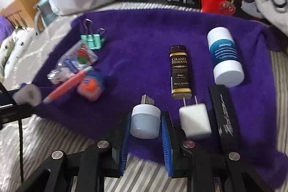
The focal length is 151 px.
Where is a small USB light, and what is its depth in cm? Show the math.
Location: (145, 122)
Edges: (131, 115), (160, 119)
Size in the image = √((160 − 131)² + (119 − 115)²) = 29 px
Real size ≈ 2.2 cm
Depth = focal length × real size / size in the image = 151 × 2.2 / 29 = 11.5 cm
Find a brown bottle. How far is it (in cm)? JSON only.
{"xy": [180, 72], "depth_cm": 18.0}
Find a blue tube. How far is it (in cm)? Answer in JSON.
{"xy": [224, 57], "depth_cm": 15.2}
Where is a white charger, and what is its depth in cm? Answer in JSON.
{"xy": [195, 122], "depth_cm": 12.7}
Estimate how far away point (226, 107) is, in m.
0.14
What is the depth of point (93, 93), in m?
0.18
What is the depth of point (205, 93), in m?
0.17
